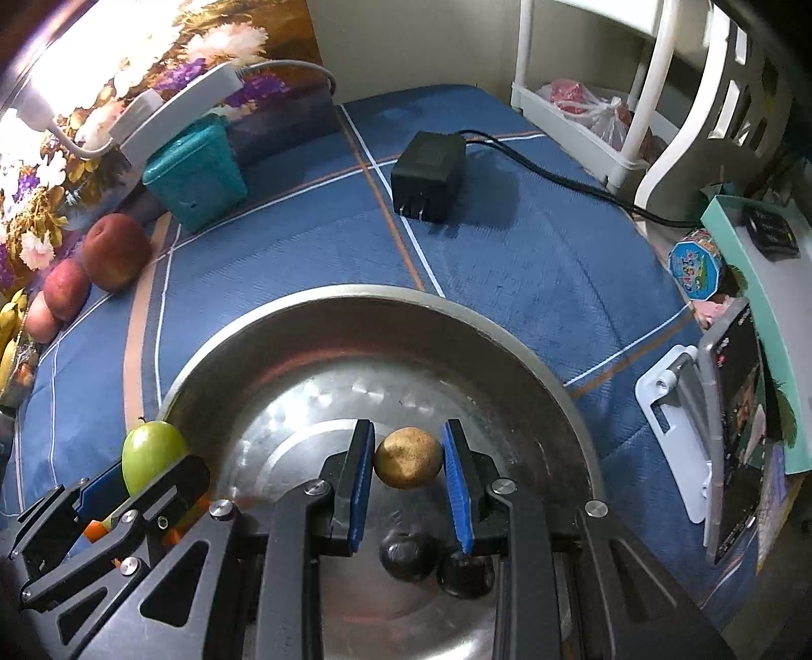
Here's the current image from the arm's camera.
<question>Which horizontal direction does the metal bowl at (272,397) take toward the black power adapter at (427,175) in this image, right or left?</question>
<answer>Right.</answer>
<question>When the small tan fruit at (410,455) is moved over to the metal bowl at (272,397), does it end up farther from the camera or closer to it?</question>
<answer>Farther.</answer>
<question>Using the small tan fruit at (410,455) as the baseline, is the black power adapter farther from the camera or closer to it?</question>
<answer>Farther.</answer>
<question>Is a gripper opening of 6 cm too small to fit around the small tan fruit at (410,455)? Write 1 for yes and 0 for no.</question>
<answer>0</answer>
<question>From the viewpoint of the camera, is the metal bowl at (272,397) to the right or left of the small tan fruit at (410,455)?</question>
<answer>Left.</answer>
